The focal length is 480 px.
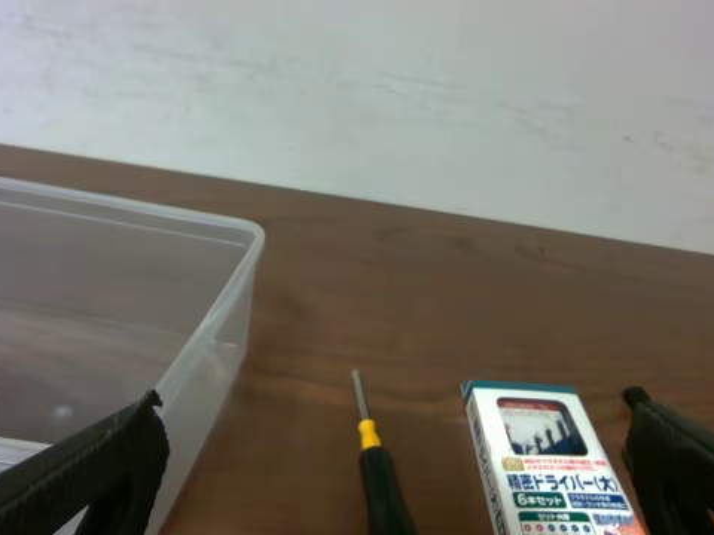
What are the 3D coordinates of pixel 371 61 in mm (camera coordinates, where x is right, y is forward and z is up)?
(16, 512, 219)

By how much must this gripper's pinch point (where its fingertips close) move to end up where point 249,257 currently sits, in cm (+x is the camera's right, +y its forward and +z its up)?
(-6.8, 19.0, 4.0)

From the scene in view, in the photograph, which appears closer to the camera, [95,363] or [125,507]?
[125,507]

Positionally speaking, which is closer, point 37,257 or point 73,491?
point 73,491

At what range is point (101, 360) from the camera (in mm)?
341

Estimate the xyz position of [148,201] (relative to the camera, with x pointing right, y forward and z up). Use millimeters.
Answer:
(-229, 549, 73)

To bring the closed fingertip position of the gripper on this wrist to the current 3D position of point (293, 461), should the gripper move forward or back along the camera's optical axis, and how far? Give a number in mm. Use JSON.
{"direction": "forward", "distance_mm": 194}

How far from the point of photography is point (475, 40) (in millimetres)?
496

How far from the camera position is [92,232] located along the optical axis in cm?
32.6

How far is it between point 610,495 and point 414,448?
4.54 inches

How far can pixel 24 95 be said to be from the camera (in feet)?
1.888

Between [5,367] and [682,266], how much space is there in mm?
684

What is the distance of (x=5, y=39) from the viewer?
545mm

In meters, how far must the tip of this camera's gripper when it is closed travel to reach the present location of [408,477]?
0.212

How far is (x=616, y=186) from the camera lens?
57.4 cm

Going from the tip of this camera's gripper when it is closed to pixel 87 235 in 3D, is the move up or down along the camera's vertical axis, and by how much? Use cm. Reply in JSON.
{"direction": "up", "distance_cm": 5.5}

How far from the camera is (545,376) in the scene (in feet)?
1.228

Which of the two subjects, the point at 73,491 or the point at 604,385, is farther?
the point at 604,385

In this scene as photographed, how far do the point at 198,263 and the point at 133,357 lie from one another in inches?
3.26

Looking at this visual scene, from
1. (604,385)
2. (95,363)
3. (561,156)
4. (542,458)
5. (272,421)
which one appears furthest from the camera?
(561,156)

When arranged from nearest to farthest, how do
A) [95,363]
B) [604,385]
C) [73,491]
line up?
[73,491] → [95,363] → [604,385]

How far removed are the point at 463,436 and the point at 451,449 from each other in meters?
0.014

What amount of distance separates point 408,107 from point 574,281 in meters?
0.266

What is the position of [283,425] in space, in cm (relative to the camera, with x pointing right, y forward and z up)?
(-4.6, 30.9, -10.0)

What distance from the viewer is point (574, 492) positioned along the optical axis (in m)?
0.259

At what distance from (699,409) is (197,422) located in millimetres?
369

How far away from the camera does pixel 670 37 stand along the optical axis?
0.485 meters
